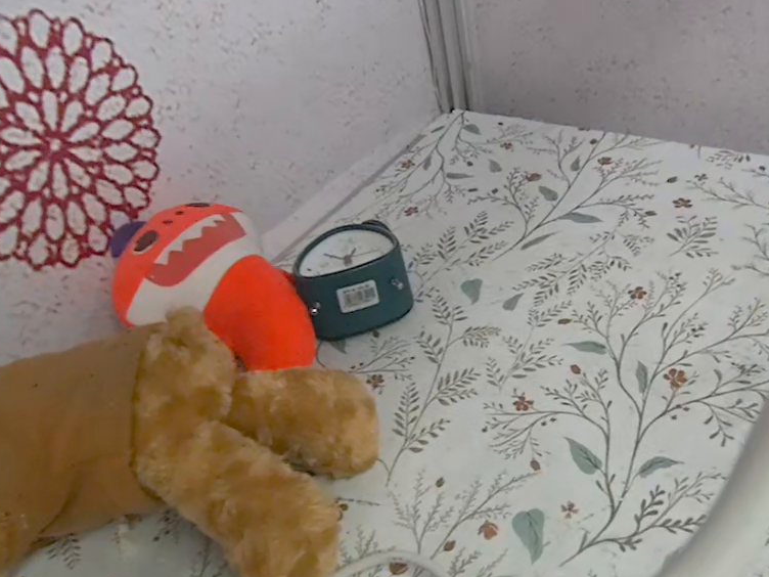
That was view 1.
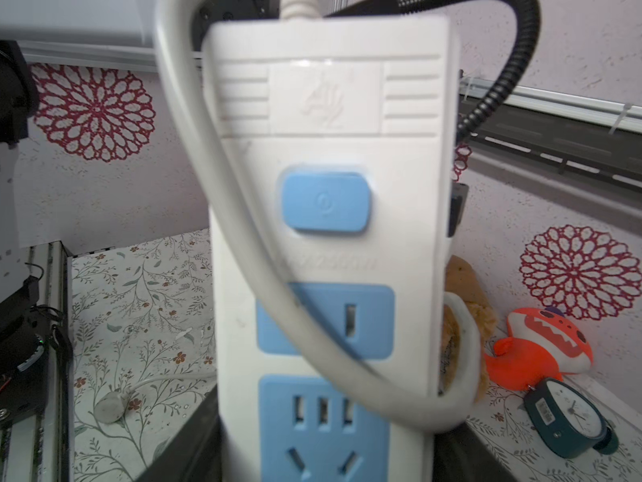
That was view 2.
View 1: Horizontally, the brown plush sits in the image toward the left.
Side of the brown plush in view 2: right.
